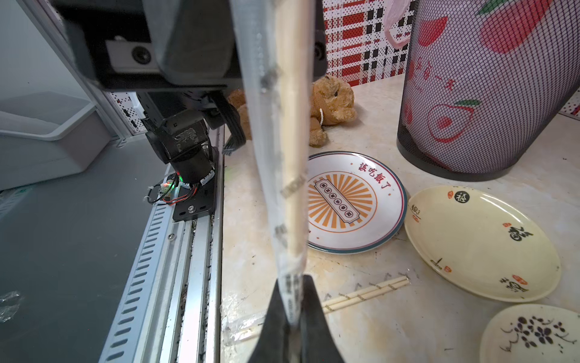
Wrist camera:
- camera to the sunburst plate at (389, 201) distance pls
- Looks like 31.2 centimeters.
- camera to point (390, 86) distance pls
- Looks like 63.1 centimeters.
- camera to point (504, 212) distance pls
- Looks like 27.6 centimeters.
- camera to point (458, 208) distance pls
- Looks like 29.8 centimeters.
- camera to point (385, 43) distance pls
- Looks like 67.7 centimeters.
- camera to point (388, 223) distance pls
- Looks like 28.1 centimeters.
